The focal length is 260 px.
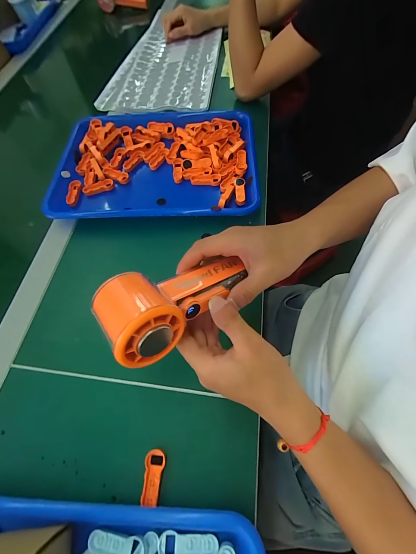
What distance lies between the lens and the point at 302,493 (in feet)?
1.027

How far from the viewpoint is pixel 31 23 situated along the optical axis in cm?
68.9

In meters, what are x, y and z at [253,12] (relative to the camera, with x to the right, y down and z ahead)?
(0.091, -0.526, 0.511)

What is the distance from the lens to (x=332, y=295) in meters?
0.371

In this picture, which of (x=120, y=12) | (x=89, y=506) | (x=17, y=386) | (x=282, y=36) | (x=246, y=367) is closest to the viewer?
(x=246, y=367)

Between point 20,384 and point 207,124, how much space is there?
487 millimetres

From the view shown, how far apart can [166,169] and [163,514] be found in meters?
0.459

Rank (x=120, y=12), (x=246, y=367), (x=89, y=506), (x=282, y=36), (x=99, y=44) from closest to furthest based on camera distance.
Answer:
(x=246, y=367) → (x=89, y=506) → (x=282, y=36) → (x=120, y=12) → (x=99, y=44)

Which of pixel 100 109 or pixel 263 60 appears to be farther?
pixel 100 109

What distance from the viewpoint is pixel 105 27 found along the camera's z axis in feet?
2.381

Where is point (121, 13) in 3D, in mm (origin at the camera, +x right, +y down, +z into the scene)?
(-236, -719, 701)

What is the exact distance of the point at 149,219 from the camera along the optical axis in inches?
15.14

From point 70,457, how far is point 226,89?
0.709 metres

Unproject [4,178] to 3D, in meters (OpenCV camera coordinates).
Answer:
(-0.658, -0.319, 0.830)

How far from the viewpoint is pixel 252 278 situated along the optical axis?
0.237 metres

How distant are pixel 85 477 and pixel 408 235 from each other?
1.232ft

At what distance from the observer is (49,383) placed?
301mm

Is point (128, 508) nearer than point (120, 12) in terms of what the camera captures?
Yes

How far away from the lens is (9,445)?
27.3cm

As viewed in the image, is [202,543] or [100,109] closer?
[202,543]

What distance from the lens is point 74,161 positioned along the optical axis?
1.470 ft

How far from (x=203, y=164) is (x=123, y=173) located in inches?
5.32

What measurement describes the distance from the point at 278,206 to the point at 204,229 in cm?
76.3
